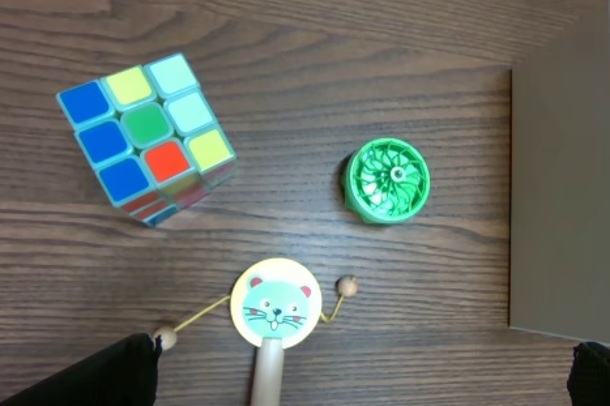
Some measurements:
Q: Which should a helper touch first if told to work through the objects from left to right in this photo, the green disc or the colour cube seen at column 150, row 137?
A: the colour cube
Q: From the camera, which is not to the right of the other, the colour cube seen at column 150, row 137 or the green disc?
A: the colour cube
